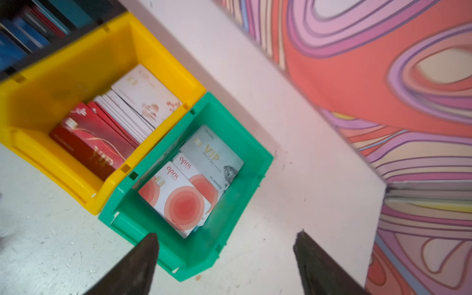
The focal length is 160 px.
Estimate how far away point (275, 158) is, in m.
0.322
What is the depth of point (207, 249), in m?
0.182
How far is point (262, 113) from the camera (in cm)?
33.3
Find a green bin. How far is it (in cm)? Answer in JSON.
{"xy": [187, 255], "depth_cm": 20.5}
